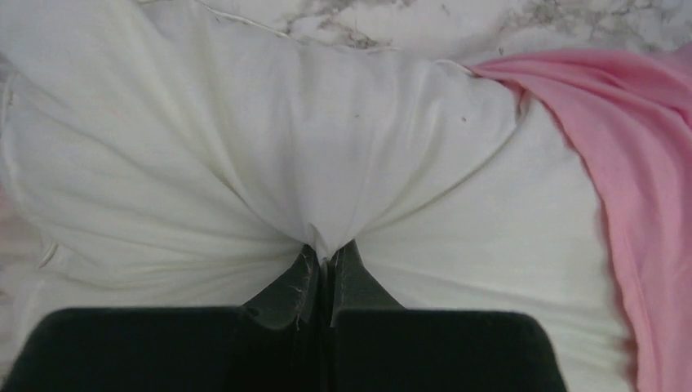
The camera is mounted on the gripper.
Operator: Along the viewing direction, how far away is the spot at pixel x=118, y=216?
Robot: Approximately 217 mm.
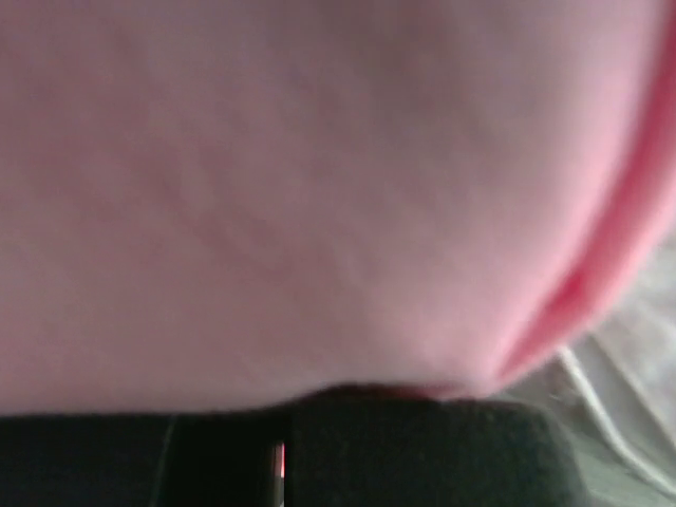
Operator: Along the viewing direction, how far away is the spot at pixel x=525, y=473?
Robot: Approximately 31 mm.
